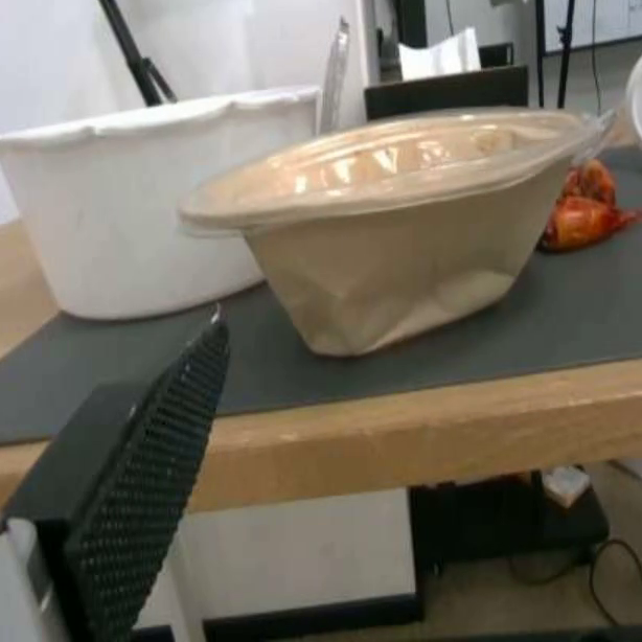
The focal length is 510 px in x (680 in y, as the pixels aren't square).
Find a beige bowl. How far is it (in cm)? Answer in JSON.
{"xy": [393, 213], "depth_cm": 19.6}
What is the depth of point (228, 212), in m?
0.19
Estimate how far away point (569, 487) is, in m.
1.21
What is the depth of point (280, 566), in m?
1.05
